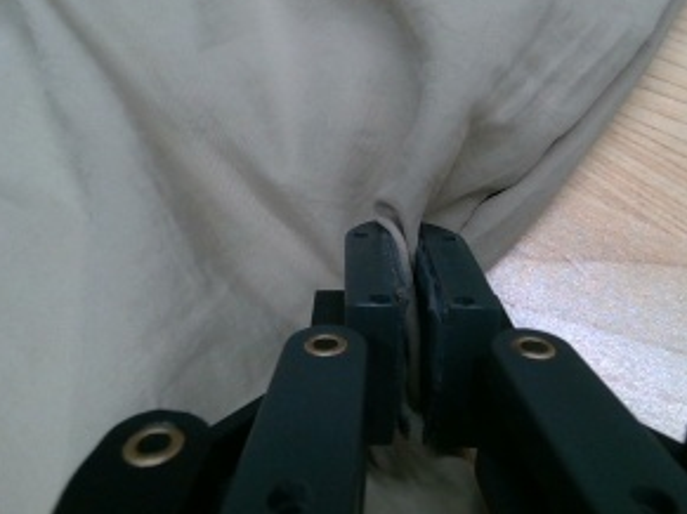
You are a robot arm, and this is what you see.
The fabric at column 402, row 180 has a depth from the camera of 9.8cm.
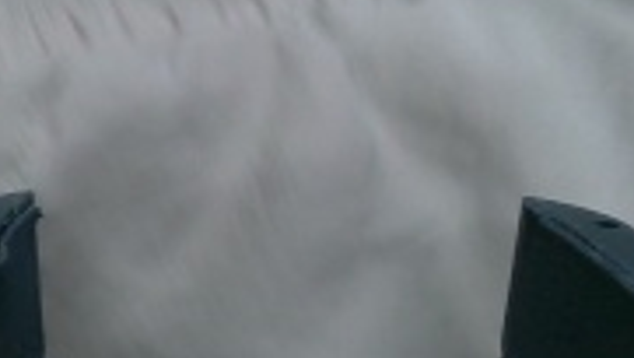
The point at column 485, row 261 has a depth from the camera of 12.0cm.
